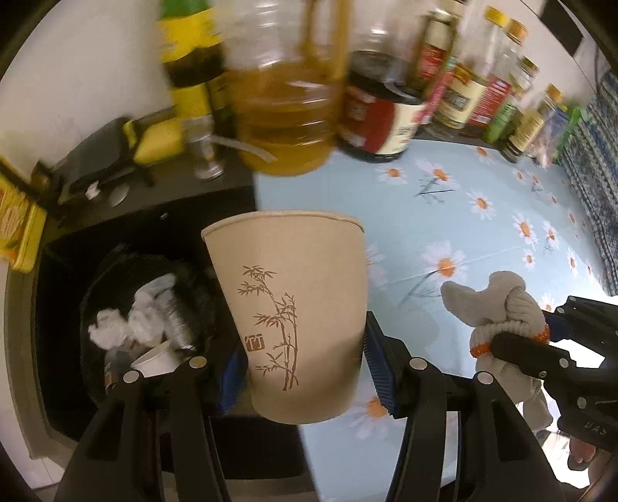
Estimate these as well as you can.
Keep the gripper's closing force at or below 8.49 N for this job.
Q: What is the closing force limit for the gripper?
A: The closing force limit is 8.49 N.
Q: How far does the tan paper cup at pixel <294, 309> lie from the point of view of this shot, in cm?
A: 8.4
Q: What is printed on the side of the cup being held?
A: Brown bamboo stalks and a small square stamp.
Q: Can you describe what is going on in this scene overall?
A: A gripper is holding a paper cup above a kitchen counter and a dark sink area that has a bag of rubbish in it. Bottles and jars stand along the back of the counter, and a second gripper at the right is by a knotted rope toy.
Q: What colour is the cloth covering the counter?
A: The cloth is mostly light blue.
